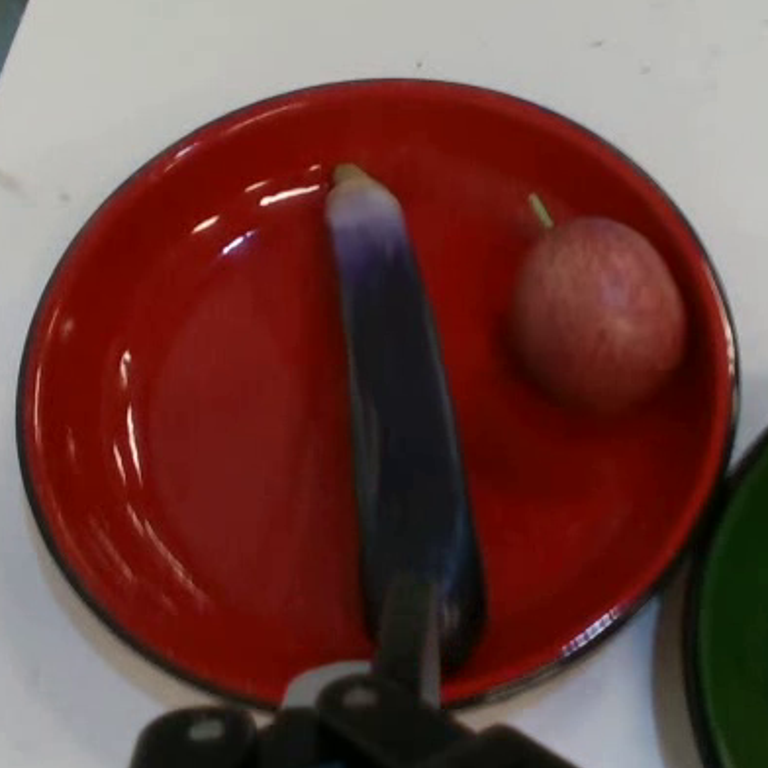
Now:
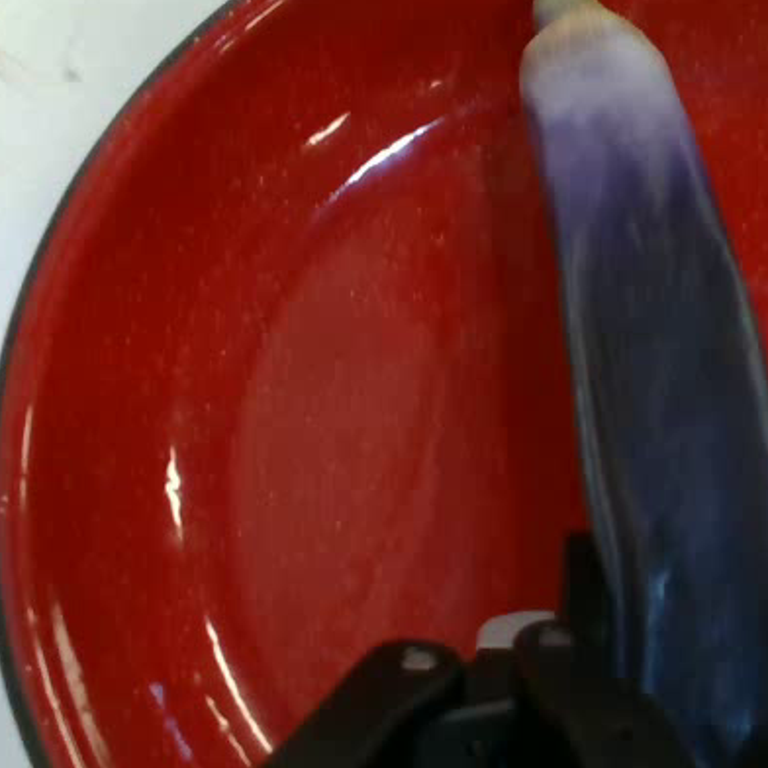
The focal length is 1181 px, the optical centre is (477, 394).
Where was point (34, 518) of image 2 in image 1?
[44, 416]
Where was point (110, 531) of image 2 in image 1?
[83, 431]
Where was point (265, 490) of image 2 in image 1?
[170, 417]
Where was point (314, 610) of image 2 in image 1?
[195, 477]
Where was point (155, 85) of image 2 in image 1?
[113, 199]
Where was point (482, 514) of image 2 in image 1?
[290, 426]
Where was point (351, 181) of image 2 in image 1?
[224, 252]
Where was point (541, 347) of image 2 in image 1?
[326, 340]
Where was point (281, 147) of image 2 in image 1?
[183, 234]
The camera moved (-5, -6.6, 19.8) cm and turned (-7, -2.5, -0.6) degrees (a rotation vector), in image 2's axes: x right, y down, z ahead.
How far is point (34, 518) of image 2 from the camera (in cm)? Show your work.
Match in image 1: (44, 416)
Lens distortion: small
With the camera's turn undone = (44, 416) rotated by (7, 2.5, 0.6) degrees = (100, 268)
Parallax in y = 268 − 518 = -250 px
Pixels from centre = 268 − 394 = -126 px
Depth = (focal length × move down − pixels from centre × move ahead) ÷ parallax = (1181 × (-6.6) − (-126) × 19.8) ÷ (-250) = (-7794.6 − (-2494.8)) ÷ (-250) = -5299.8 ÷ (-250) = 21.2 cm
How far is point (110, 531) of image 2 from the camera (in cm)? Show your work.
Match in image 1: (83, 431)
Lens distortion: small
With the camera's turn undone = (83, 431) rotated by (7, 2.5, 0.6) degrees = (139, 283)
Parallax in y = 283 − 531 = -248 px
Pixels from centre = 283 − 394 = -111 px
Depth = (focal length × move down − pixels from centre × move ahead) ÷ parallax = (1181 × (-6.6) − (-111) × 19.8) ÷ (-248) = (-7794.6 − (-2197.8)) ÷ (-248) = -5596.8 ÷ (-248) = 22.6 cm
